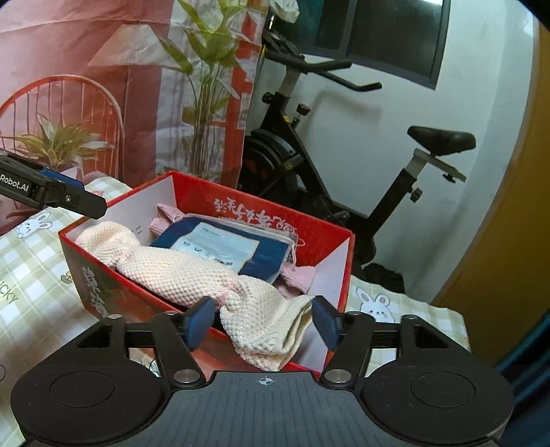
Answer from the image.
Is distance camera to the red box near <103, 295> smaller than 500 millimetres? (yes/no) Yes.
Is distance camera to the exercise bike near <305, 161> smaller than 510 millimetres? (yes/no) No.
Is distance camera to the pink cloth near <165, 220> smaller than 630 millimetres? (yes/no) Yes.
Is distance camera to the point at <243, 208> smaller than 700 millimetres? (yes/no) Yes.
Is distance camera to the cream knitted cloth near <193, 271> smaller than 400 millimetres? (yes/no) Yes.
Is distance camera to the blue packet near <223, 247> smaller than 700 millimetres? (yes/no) Yes.
